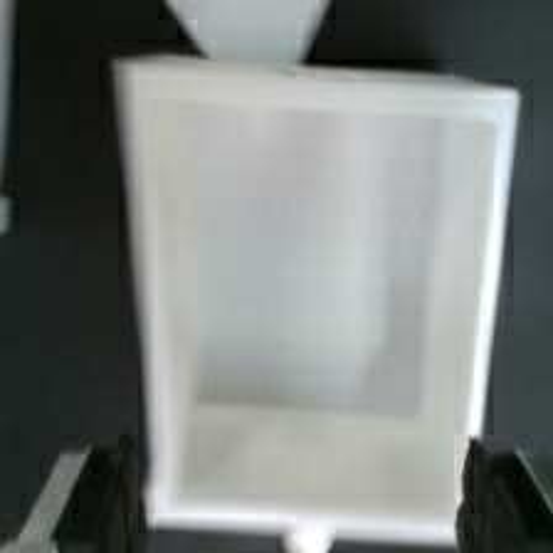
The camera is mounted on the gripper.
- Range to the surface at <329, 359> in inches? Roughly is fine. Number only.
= 6
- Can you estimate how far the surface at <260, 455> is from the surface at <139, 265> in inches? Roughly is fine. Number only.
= 3
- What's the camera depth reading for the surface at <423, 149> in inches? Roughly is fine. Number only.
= 6
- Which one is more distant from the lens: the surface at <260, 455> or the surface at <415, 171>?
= surface at <260, 455>
